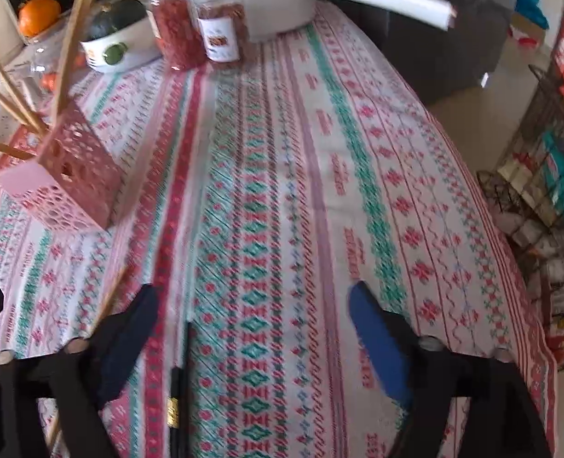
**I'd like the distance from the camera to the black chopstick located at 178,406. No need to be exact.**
Roughly 15 cm.

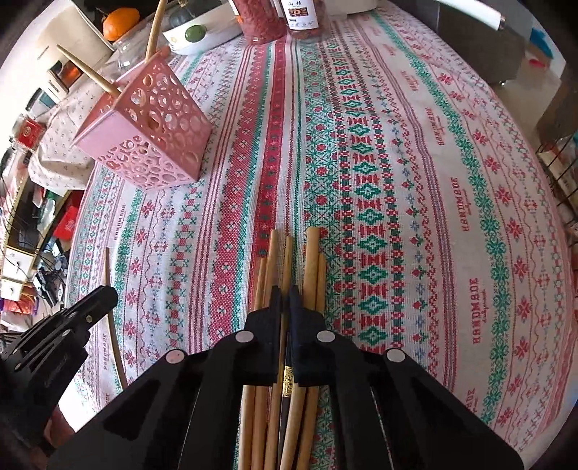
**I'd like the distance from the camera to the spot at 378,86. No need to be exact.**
Roughly 16 cm.

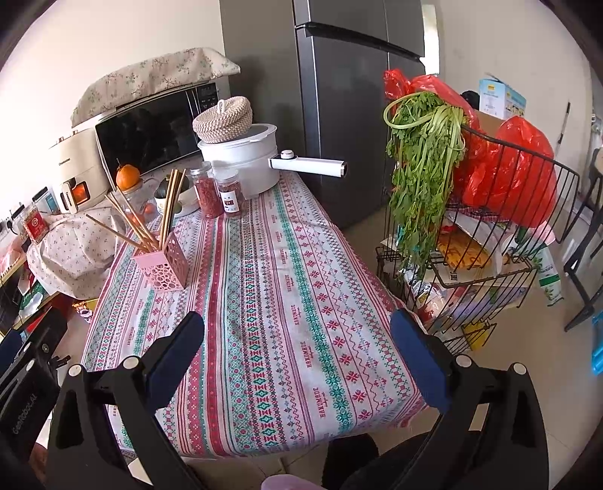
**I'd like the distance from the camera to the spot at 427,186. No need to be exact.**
Roughly 22 cm.

